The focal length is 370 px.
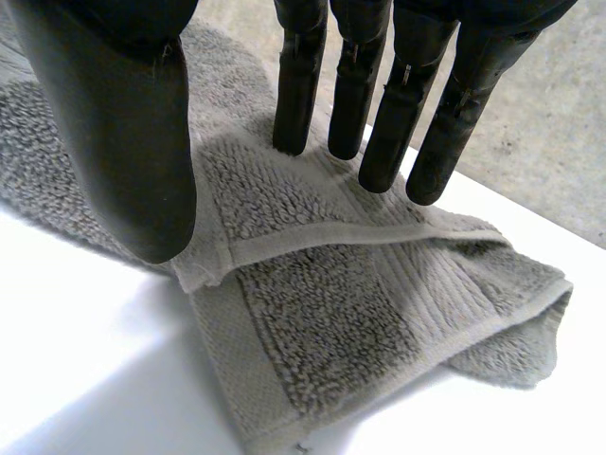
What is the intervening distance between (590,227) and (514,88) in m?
0.250

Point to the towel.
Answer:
[322,313]

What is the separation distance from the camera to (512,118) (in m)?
0.599

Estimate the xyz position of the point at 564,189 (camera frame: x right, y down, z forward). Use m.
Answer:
(0.420, -0.056, 0.585)

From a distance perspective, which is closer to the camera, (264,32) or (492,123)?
(492,123)

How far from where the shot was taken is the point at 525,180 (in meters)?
0.610

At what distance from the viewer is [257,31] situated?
793 millimetres

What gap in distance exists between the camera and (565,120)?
565 mm

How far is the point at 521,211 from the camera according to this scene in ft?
1.927

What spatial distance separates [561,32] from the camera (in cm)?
54.4

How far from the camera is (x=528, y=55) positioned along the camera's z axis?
0.569 meters

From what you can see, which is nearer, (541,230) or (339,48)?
(541,230)

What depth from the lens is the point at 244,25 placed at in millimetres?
806

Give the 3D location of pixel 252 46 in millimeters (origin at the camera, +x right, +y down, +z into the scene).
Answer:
(-103, -385, 807)

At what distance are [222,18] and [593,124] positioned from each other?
741 mm

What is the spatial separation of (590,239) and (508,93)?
26.4 cm
